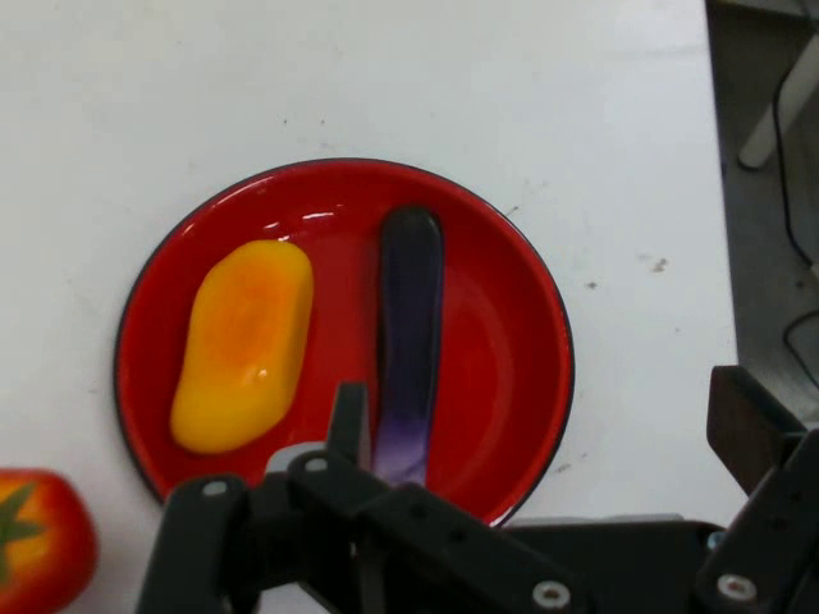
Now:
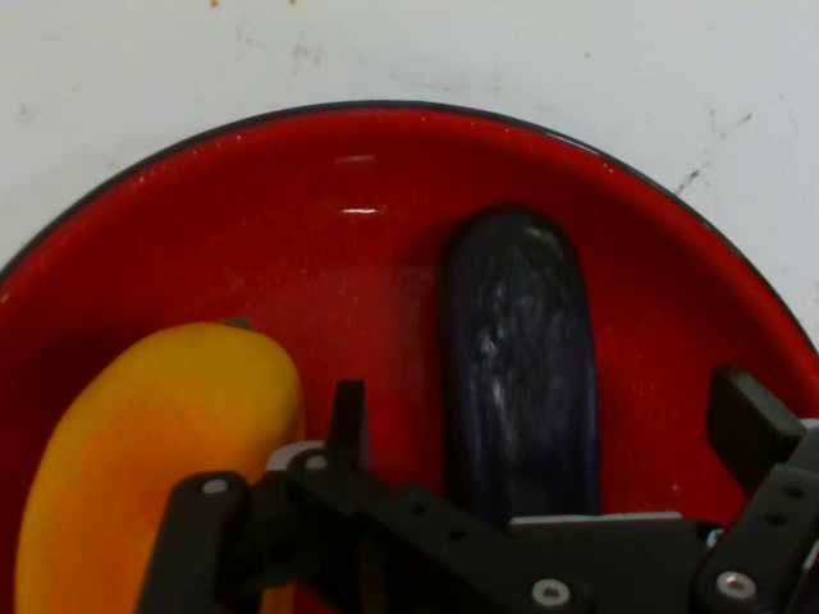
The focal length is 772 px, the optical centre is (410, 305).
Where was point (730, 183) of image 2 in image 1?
[536, 214]
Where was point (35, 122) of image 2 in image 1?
[196, 168]
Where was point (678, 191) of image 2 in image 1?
[507, 214]
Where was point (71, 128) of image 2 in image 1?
[213, 172]
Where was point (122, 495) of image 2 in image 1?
[239, 291]
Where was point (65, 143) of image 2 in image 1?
[210, 178]
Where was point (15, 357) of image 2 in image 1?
[187, 257]
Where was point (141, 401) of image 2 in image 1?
[248, 260]
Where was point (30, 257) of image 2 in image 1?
[200, 212]
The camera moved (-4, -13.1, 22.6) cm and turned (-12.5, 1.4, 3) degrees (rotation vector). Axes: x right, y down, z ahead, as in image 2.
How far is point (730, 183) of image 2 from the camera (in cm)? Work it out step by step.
Match in image 1: (536, 214)
Lens distortion: small
Corrected for the turn = (536, 214) rotated by (12.5, -1.4, -3) degrees = (513, 30)
Parallax in x = 513 - 730 = -217 px
Pixels from centre = 513 - 410 = 103 px
Depth = (focal length * move right - pixels from centre * move ahead) / parallax = (772 * (-4) - 103 * 22.6) / (-217) = (-3088 - 2327.8) / (-217) = -5415.8 / (-217) = 25.0 cm
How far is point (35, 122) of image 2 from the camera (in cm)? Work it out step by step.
Match in image 1: (196, 168)
Lens distortion: small
Corrected for the turn = (196, 168) rotated by (12.5, -1.4, -3) degrees = (149, -4)
Parallax in y = -4 - 122 = -126 px
Pixels from centre = -4 - 305 = -309 px
Depth = (focal length * move down - pixels from centre * move ahead) / parallax = (772 * (-13.1) - (-309) * 22.6) / (-126) = (-10113.2 - (-6983.4)) / (-126) = -3129.8 / (-126) = 24.8 cm
